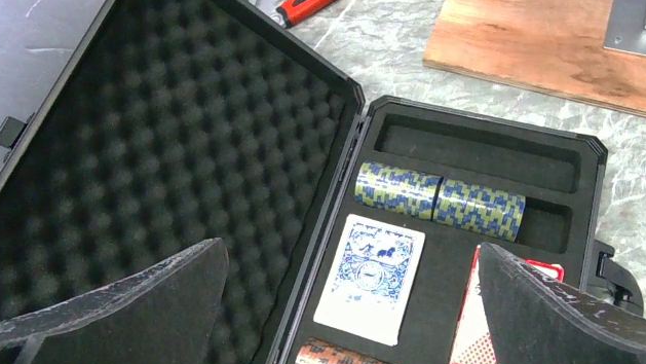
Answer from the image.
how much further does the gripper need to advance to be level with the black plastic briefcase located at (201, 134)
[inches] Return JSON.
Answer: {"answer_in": 6.7}
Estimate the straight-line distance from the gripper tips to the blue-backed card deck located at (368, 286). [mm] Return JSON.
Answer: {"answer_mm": 204}
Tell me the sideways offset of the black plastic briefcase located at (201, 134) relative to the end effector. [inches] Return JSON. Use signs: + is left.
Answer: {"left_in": 4.9}
